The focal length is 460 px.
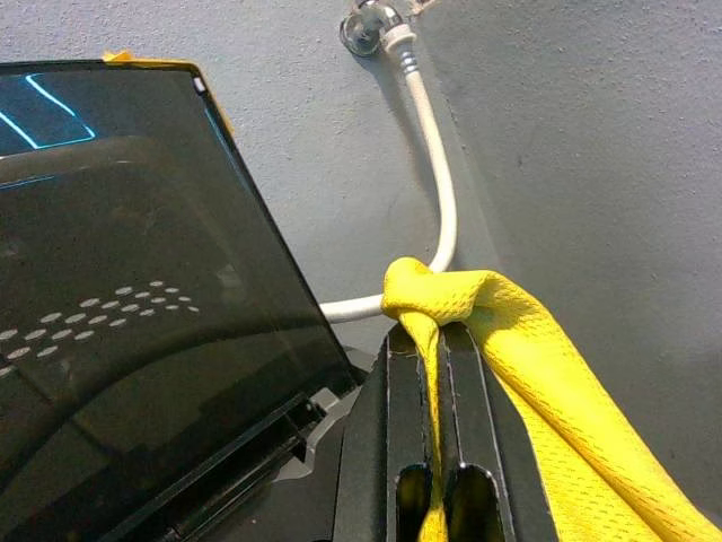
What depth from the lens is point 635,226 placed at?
512 mm

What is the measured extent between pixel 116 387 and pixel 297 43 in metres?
0.402

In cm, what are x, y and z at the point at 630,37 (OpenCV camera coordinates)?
(25.3, -21.9, 43.2)

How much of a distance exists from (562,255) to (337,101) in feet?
1.145

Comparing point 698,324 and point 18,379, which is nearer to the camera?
point 18,379

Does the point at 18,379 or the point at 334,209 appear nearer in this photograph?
the point at 18,379

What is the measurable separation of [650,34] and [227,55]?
0.406 meters

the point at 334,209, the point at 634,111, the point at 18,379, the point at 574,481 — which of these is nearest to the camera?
the point at 574,481

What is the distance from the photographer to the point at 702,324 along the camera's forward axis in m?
0.509

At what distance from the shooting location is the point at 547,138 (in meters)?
0.541

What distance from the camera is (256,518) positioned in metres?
0.322

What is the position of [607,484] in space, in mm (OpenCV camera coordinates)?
(51, 44, 94)

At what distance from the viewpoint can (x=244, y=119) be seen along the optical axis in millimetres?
483

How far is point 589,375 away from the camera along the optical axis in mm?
106

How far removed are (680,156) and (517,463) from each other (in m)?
0.493

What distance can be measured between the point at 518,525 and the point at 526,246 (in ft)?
2.032

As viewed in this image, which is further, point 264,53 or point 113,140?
point 264,53

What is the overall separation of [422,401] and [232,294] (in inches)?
10.86

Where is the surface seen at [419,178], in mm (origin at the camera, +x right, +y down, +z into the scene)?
(76, -121, 617)

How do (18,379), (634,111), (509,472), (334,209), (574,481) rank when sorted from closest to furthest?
(509,472) → (574,481) → (18,379) → (634,111) → (334,209)

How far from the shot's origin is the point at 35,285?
26.7 cm

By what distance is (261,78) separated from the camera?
0.491 meters

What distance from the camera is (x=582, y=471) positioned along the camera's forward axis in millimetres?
96
